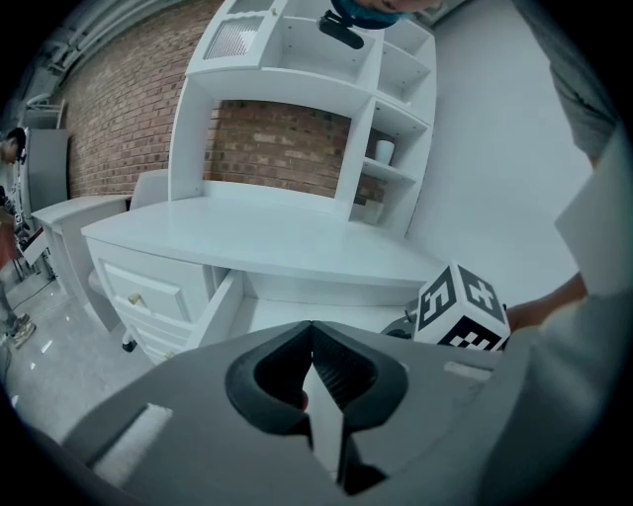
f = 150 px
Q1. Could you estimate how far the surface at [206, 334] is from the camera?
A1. Looks like 0.133 m.

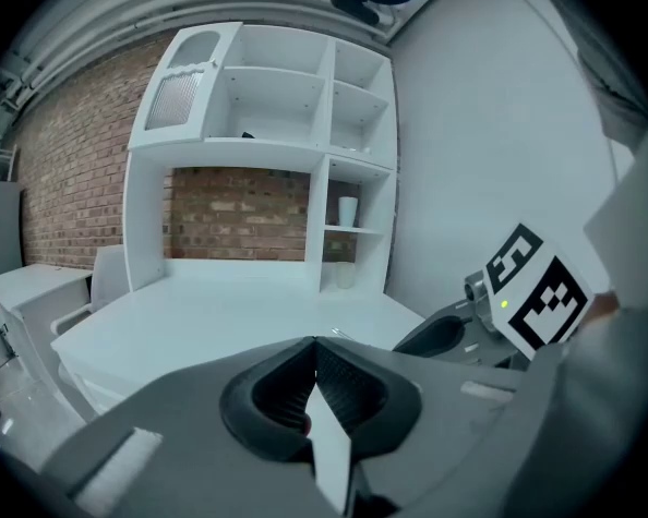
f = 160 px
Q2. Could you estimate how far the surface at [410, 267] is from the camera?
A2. Looks like 0.926 m.

